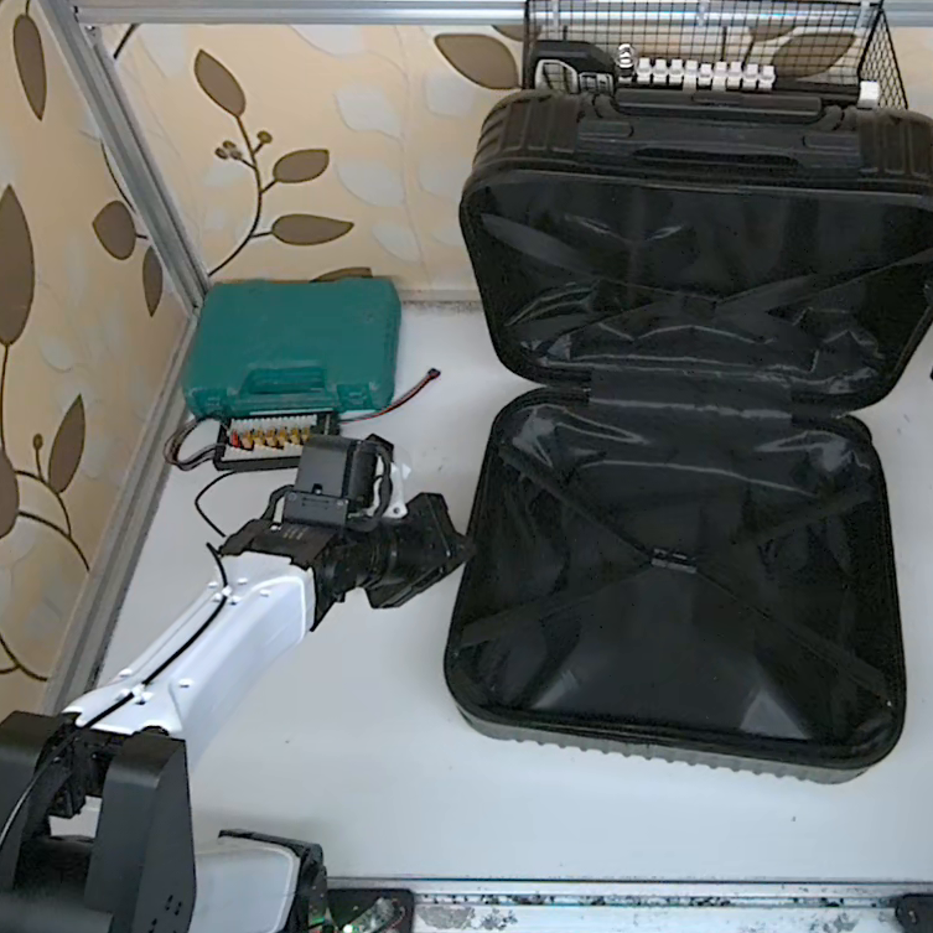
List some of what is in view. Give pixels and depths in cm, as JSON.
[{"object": "green plastic tool case", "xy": [258, 347], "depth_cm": 113.3}]
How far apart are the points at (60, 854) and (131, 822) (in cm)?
5.1
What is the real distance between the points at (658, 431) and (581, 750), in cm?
35.0
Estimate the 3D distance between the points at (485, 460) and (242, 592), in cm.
39.7
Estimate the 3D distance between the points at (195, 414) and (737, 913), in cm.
79.5
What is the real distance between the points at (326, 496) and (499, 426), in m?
0.317
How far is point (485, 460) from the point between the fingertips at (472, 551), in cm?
10.8
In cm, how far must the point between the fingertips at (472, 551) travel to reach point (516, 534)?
12.1
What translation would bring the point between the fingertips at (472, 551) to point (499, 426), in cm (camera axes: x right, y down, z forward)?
1.7, -11.6, 11.0
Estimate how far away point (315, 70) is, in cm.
102.0
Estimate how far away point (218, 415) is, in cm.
108.8
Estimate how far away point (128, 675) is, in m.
0.492
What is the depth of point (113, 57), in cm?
100.9
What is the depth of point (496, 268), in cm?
83.8
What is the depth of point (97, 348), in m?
1.055
